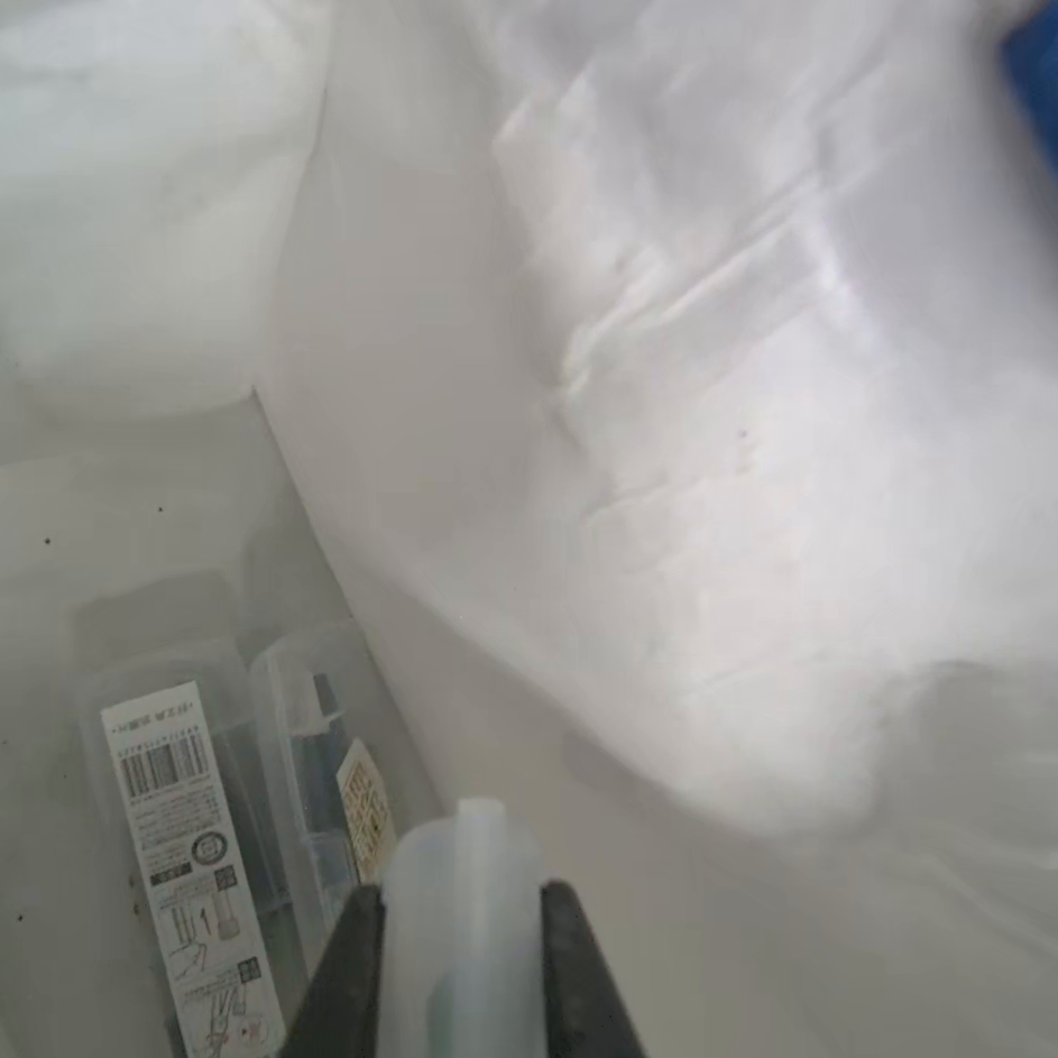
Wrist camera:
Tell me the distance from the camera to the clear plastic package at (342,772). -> 20.4 centimeters
